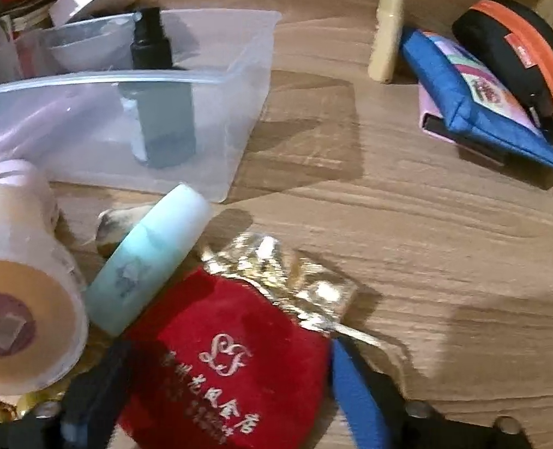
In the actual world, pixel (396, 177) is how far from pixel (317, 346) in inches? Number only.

5.3

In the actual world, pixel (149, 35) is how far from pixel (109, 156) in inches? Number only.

2.7

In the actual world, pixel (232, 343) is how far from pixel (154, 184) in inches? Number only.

4.1

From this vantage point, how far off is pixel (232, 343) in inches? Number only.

4.2

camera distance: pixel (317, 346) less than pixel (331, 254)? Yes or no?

Yes.

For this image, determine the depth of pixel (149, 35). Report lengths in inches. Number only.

5.6

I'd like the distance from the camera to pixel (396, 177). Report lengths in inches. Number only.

8.1

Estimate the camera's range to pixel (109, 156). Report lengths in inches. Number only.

6.3

